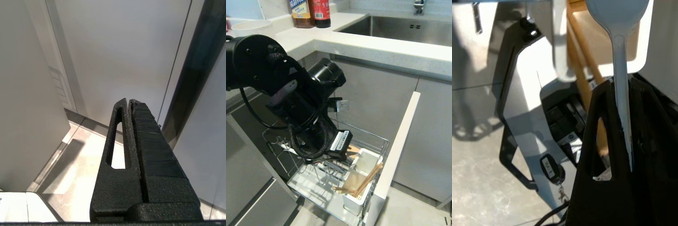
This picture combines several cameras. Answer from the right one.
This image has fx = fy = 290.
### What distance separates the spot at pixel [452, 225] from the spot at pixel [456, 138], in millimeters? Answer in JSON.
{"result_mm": 384}

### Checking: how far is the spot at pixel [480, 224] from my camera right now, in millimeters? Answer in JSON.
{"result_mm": 1146}

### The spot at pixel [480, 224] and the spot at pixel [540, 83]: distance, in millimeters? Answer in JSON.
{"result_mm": 763}

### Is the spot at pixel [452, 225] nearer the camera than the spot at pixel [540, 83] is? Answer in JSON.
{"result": false}

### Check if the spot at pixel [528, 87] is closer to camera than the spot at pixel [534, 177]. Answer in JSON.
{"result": true}

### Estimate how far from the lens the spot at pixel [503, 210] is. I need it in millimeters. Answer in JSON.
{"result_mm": 1140}

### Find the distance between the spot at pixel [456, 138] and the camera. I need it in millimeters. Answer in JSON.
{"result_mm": 938}

